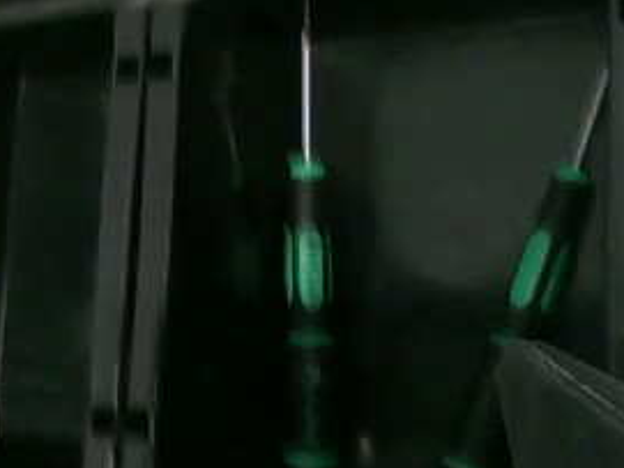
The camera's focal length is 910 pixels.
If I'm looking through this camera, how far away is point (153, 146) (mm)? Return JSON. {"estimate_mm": 222}
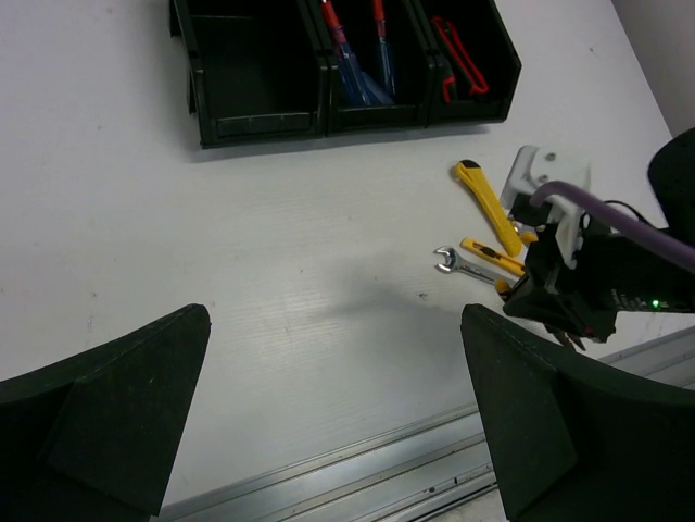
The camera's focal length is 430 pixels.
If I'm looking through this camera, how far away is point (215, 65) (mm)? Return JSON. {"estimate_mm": 426}
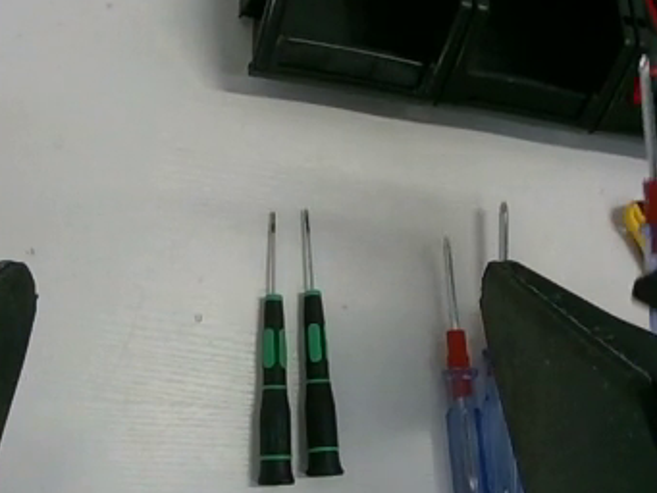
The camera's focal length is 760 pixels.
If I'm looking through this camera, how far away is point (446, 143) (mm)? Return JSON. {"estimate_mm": 490}
